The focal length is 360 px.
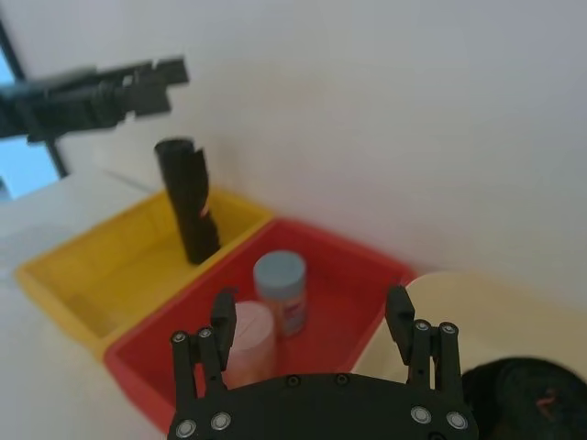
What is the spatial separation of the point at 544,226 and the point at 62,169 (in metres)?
0.956

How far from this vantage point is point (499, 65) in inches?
10.33

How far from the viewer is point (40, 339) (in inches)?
15.69

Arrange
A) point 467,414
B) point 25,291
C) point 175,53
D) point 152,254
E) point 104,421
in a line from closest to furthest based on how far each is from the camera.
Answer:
point 467,414, point 104,421, point 25,291, point 175,53, point 152,254

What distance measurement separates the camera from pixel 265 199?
481 mm

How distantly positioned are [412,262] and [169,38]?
15.45 inches

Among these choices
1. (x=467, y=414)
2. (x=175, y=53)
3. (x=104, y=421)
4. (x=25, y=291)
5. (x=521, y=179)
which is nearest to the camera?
(x=467, y=414)

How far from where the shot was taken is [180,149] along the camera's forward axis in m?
0.394

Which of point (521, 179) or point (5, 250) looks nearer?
point (521, 179)

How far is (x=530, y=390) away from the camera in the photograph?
0.667ft

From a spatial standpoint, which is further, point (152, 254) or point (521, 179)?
point (152, 254)

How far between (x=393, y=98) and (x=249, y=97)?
0.563ft

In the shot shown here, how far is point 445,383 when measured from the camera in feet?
0.412

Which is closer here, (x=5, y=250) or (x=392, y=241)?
(x=392, y=241)

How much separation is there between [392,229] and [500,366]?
18.8 cm

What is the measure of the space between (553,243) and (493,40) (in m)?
0.171

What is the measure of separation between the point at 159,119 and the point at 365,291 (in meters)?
0.385

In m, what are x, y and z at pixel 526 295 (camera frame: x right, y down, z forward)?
(0.208, 0.068, 0.319)

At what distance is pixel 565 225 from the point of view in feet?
0.948

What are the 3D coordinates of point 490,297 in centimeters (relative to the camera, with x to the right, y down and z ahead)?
(18.5, 7.4, 33.8)

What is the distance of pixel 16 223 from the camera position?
59.2 cm

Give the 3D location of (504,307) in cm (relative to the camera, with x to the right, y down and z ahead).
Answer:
(19.6, 8.2, 33.4)

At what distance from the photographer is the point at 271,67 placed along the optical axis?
1.231 feet
